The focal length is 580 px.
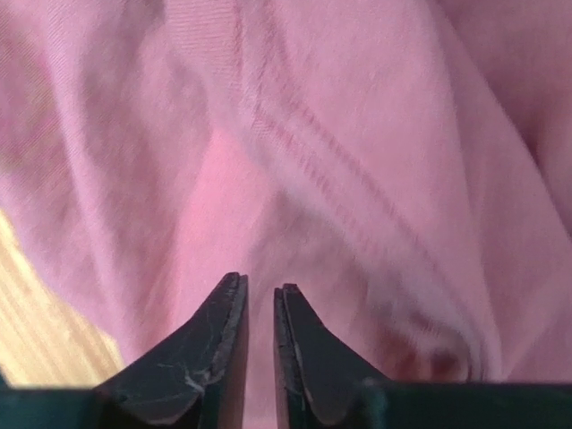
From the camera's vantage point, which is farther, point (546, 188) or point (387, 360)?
point (387, 360)

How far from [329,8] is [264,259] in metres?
0.08

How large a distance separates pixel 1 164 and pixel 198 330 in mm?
121

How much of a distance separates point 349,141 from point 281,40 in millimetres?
26

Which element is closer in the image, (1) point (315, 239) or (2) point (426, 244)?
(2) point (426, 244)

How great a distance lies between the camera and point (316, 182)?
0.13m

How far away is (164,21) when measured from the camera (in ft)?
0.51

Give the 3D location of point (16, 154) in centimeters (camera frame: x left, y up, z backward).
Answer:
(9.0, 2.0, -18.8)

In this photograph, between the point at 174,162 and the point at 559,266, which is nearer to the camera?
the point at 559,266

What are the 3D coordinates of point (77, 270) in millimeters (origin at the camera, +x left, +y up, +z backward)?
(78, -21, -211)

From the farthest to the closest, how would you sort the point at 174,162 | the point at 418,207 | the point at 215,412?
the point at 174,162 → the point at 418,207 → the point at 215,412

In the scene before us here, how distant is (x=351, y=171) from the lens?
129 mm

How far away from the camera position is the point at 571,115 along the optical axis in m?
0.15

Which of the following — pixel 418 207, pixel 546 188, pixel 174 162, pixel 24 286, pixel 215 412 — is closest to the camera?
pixel 215 412

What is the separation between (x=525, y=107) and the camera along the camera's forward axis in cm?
15.8

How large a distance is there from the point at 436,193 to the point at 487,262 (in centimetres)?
3.4

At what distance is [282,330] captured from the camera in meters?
0.11

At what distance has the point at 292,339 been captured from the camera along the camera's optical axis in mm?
102

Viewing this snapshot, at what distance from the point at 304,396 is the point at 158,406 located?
0.78 inches

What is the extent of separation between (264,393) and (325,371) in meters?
0.11

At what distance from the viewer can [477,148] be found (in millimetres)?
148

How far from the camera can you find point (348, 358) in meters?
0.09

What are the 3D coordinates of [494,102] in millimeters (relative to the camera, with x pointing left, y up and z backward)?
(-53, 28, -149)
